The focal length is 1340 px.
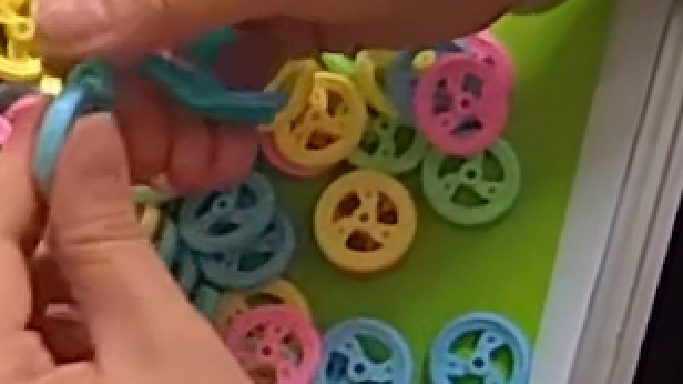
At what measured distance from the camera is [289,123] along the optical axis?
41.0 cm

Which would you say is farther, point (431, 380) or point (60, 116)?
point (431, 380)

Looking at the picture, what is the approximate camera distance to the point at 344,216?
15.81 inches

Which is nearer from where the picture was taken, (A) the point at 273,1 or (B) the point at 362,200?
(A) the point at 273,1

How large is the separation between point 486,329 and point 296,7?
121 millimetres

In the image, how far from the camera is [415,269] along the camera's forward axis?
404mm

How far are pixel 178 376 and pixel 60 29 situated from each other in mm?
83

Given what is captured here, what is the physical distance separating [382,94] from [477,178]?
0.127 feet

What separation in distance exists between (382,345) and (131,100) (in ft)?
0.35

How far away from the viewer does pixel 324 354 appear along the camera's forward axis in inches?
15.35

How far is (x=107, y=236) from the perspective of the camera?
0.31m

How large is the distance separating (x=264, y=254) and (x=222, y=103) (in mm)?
77

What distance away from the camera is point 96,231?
12.20 inches

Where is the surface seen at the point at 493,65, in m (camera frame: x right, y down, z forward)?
(0.046, -0.038, 0.404)

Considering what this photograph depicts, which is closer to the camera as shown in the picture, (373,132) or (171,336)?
(171,336)

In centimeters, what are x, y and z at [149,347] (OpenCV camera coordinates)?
(-4.3, 3.5, 30.6)

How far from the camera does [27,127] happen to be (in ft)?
1.05

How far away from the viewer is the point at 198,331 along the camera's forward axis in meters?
0.31

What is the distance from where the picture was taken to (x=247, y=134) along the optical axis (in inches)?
13.60

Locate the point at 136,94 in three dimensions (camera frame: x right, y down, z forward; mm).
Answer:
(-51, -24, 336)
